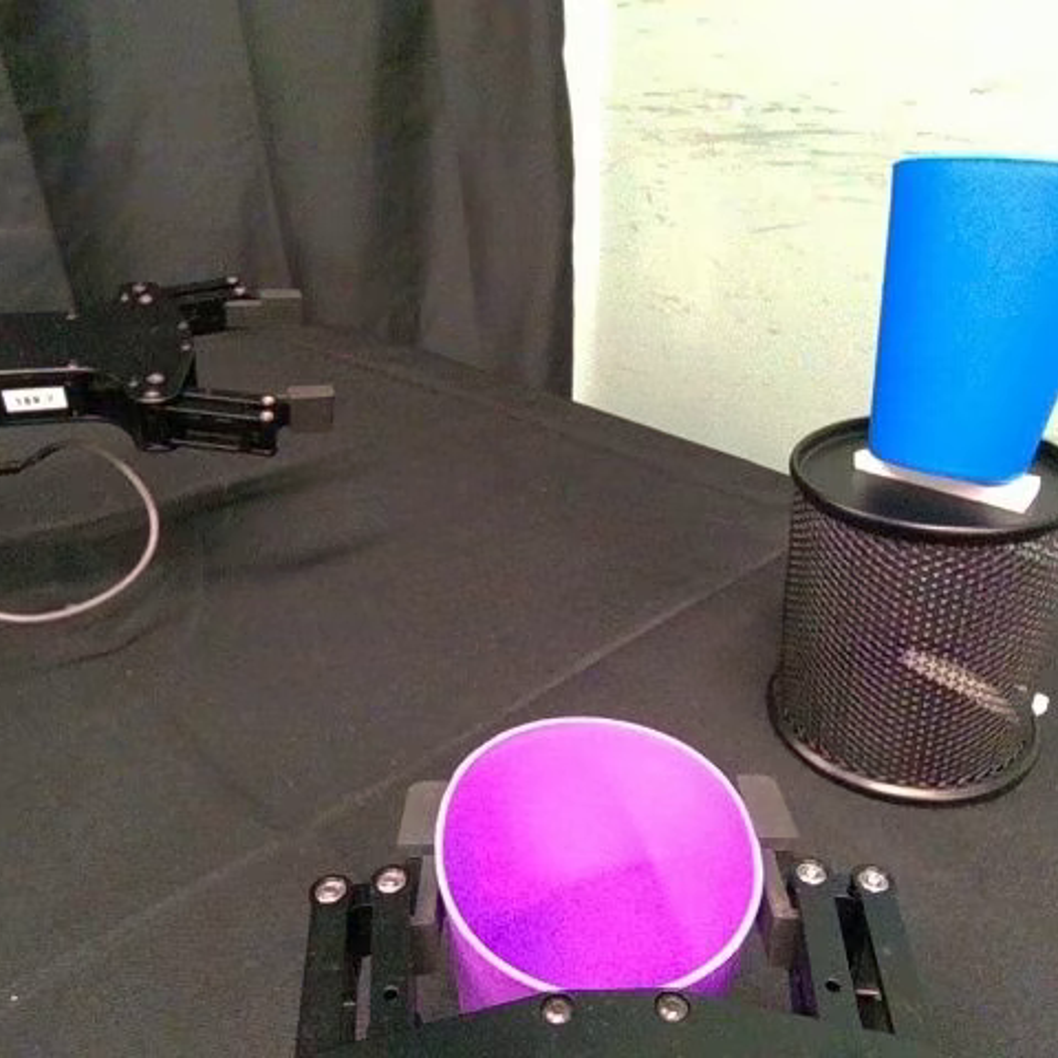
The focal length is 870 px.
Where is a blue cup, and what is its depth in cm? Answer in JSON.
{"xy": [997, 309], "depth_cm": 22.1}
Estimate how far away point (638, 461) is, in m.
0.529
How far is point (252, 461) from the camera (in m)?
0.548
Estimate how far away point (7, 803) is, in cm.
28.4
